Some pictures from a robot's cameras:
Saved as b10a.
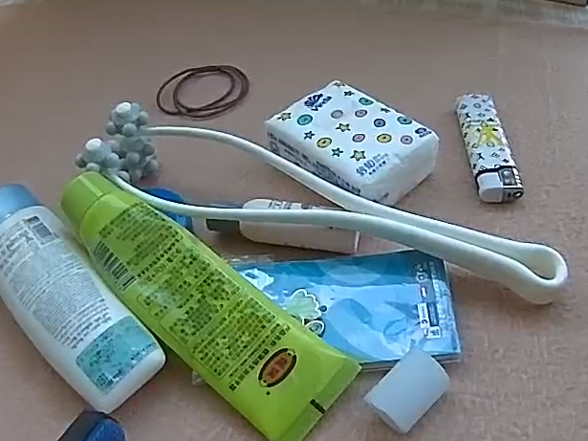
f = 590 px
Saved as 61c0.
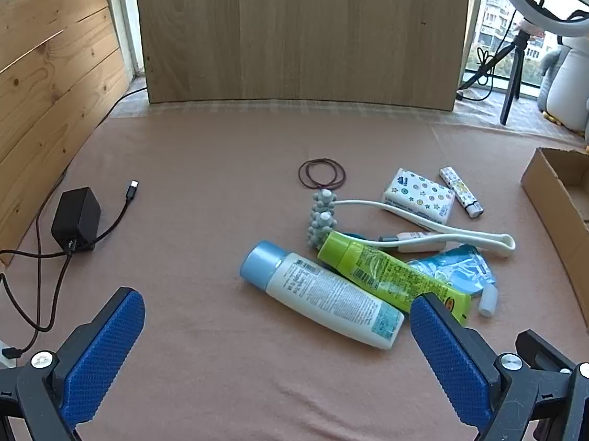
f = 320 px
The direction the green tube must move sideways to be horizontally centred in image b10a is right.
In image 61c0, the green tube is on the right.
